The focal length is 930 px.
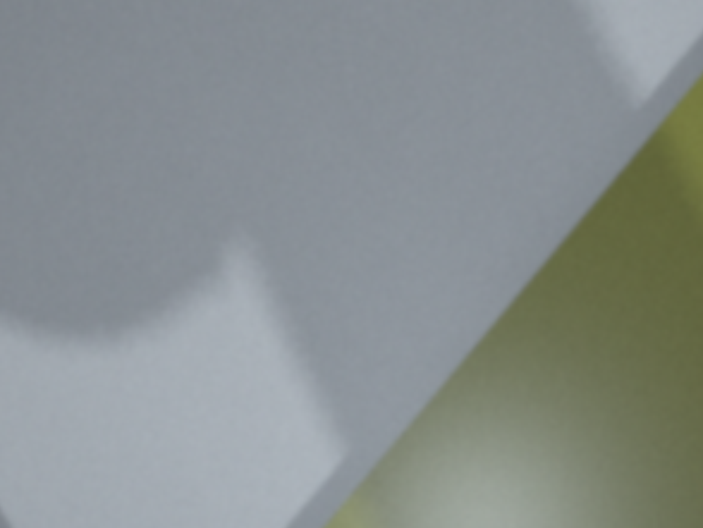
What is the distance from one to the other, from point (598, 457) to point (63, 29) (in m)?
0.104

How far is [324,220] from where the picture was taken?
0.460ft

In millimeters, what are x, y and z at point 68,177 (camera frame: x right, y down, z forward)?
(-43, -13, 143)

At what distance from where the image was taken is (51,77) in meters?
0.146

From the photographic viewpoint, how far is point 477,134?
0.141 meters

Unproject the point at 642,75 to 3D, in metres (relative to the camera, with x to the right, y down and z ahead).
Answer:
(0.045, -0.029, 0.141)

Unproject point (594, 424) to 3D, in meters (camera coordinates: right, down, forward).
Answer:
(0.034, 0.023, 0.130)

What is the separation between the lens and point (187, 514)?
13.4 cm

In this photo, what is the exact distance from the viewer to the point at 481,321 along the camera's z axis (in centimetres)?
13.6

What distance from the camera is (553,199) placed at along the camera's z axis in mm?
139

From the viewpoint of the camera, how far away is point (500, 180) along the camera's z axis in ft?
0.458

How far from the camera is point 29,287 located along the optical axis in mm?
141

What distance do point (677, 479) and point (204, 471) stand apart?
6.7 centimetres

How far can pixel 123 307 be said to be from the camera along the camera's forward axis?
140 millimetres
